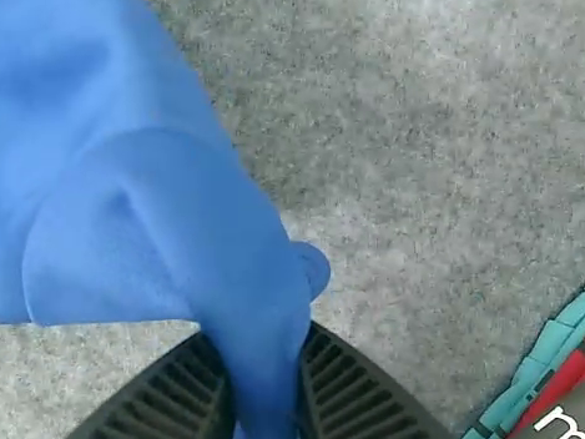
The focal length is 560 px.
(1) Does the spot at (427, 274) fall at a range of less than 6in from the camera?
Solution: No
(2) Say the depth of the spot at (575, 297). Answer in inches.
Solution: 9.9in
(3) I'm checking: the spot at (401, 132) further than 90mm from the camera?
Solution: Yes
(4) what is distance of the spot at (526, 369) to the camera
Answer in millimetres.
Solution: 247mm
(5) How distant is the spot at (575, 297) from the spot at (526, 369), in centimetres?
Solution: 4.0cm
